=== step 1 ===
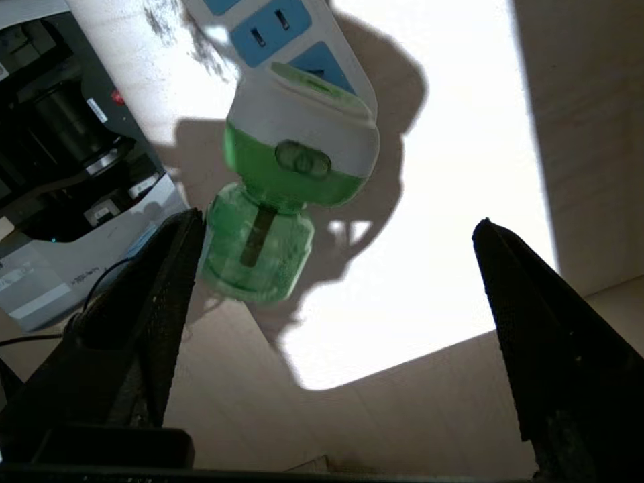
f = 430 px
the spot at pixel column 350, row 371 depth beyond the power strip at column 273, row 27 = 11.0 centimeters
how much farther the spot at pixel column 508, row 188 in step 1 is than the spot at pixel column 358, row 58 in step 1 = 4.1 centimeters
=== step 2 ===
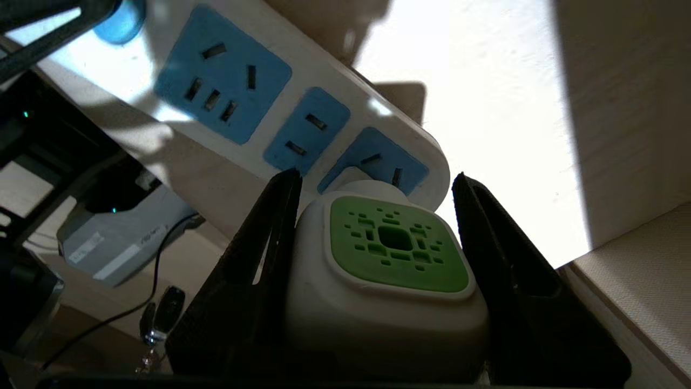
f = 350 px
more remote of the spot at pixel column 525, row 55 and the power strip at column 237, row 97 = the spot at pixel column 525, row 55
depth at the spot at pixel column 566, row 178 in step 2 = 21.1 centimeters
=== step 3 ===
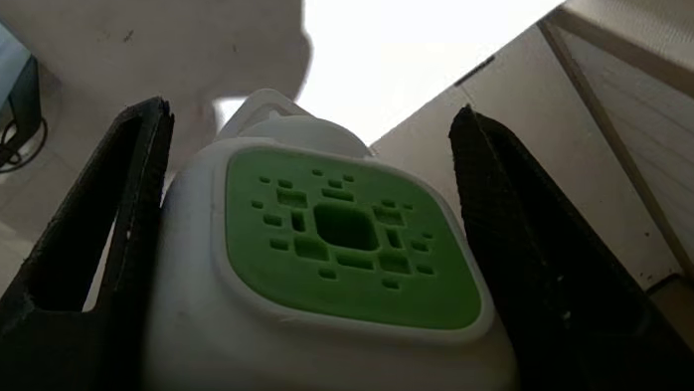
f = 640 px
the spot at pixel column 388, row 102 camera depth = 28.8 centimeters
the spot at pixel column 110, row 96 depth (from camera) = 24.3 centimeters
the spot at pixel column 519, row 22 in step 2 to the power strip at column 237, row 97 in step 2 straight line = 12.8 centimeters
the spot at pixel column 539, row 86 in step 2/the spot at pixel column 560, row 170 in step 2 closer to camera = the spot at pixel column 539, row 86 in step 2
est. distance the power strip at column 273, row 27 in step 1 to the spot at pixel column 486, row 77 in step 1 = 11.7 centimeters
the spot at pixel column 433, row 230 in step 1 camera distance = 26.9 centimeters
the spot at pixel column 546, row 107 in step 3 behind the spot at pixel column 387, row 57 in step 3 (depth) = 106.2 centimeters
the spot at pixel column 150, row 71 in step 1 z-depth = 21.6 centimeters
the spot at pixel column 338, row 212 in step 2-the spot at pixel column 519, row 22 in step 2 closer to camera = the spot at pixel column 338, row 212 in step 2
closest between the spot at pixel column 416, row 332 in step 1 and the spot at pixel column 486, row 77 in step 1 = the spot at pixel column 486, row 77 in step 1
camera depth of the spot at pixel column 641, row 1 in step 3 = 27.6 centimeters
